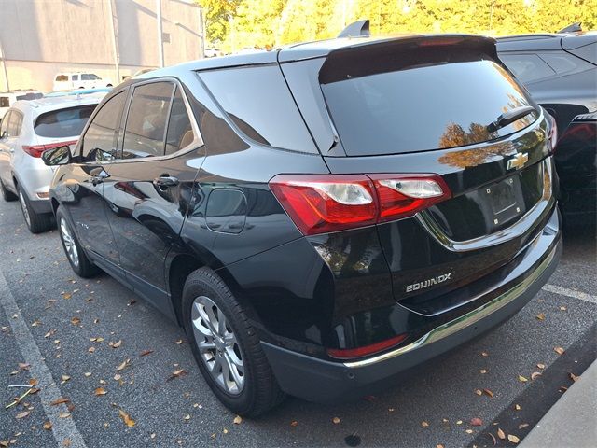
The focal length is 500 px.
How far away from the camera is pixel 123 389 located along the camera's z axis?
9.61ft

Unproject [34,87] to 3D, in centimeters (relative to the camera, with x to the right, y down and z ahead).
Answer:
(-1657, -856, 3117)

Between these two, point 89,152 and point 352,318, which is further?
point 89,152

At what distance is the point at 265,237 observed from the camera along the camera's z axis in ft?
6.69

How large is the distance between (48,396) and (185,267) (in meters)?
1.16

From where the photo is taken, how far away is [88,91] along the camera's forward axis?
29.7ft

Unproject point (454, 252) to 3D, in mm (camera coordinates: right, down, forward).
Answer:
(635, 116, 2021)

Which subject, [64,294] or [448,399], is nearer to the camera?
[448,399]

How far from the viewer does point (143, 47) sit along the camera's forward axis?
36.7 m

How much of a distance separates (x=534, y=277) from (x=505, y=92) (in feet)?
3.07

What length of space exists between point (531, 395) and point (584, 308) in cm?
112

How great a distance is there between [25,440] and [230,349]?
3.89 feet

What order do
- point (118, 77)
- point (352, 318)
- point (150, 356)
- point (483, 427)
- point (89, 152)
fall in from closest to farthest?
point (352, 318) → point (483, 427) → point (150, 356) → point (89, 152) → point (118, 77)

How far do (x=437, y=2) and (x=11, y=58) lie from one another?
24556mm

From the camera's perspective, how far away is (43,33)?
30.9 metres

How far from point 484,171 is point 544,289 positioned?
203 centimetres

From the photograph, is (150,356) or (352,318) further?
(150,356)

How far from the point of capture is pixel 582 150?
12.3 feet

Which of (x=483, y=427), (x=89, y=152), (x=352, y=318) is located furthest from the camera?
(x=89, y=152)

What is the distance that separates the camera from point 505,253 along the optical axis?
7.39 feet

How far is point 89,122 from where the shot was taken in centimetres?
407

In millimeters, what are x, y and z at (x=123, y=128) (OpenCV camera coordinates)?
(-1189, -650, 3381)

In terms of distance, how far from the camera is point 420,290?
1.97 metres
